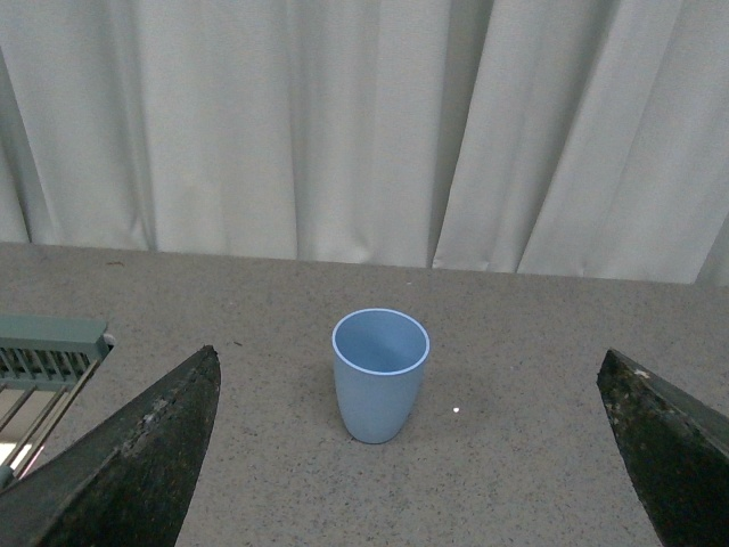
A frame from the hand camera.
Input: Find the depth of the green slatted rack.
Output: approximately 46.2 cm
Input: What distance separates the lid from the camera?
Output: can't see any lid
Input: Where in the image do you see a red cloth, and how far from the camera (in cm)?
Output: not in this picture
